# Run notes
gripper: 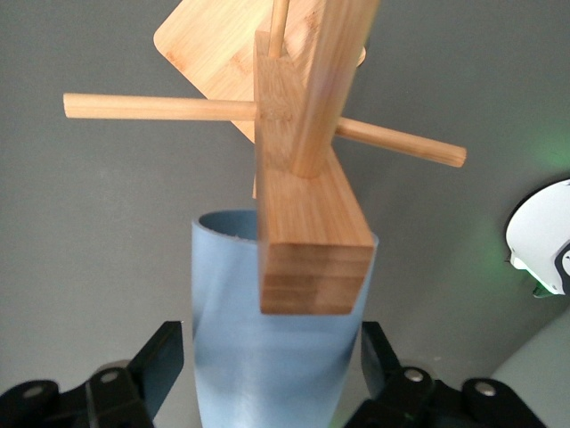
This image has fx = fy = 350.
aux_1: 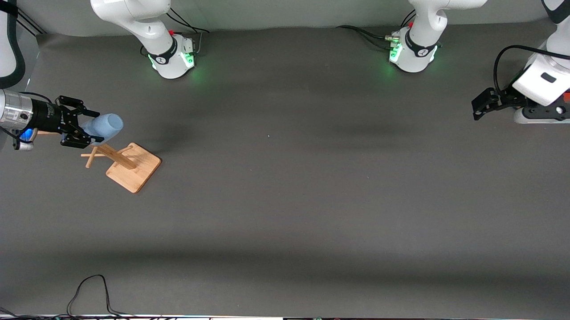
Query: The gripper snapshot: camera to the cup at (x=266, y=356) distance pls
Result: About 12.2 cm.
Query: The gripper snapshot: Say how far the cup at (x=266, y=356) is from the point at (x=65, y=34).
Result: About 38.6 cm.
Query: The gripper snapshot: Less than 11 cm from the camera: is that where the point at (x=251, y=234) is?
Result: No.
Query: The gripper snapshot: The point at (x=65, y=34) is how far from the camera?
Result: About 34.4 cm.
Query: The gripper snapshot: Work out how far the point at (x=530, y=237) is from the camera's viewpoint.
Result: About 47.4 cm.
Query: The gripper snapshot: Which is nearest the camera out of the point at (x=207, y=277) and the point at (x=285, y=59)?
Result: The point at (x=207, y=277).
